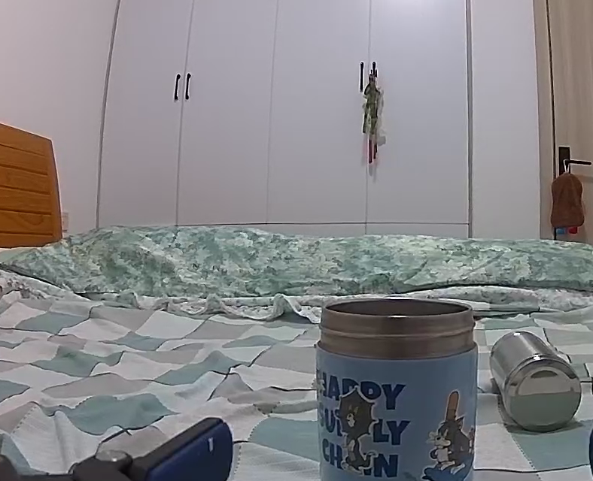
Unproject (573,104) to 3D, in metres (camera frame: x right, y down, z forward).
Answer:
(1.171, -0.617, 2.182)

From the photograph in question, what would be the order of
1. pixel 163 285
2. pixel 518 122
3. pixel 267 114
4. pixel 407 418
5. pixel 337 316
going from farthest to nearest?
pixel 267 114 > pixel 518 122 > pixel 163 285 > pixel 337 316 > pixel 407 418

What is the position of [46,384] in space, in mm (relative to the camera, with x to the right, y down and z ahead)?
(-283, 150, 567)

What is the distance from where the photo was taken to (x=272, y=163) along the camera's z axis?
2.44m

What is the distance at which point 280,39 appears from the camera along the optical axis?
2461mm

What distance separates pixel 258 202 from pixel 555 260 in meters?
1.53

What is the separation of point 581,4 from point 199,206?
196.1 cm

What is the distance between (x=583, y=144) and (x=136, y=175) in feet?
6.60

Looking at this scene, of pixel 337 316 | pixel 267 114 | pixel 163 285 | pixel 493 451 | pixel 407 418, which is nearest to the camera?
pixel 407 418

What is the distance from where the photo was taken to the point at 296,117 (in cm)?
242.4

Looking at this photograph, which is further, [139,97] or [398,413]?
[139,97]

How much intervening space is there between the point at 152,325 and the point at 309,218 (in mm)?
1470

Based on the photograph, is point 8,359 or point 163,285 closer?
point 8,359

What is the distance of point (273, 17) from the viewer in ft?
8.12

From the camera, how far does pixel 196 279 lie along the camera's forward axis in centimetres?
127.0

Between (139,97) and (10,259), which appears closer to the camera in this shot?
(10,259)

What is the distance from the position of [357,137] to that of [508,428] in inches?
80.58

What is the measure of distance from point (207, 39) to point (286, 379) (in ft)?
7.43

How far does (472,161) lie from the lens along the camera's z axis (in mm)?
2262

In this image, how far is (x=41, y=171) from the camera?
2076mm

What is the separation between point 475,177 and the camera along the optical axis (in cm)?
225.6

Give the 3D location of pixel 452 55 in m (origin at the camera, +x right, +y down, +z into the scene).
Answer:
(0.649, -0.815, 2.298)

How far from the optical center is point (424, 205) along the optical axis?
7.522ft
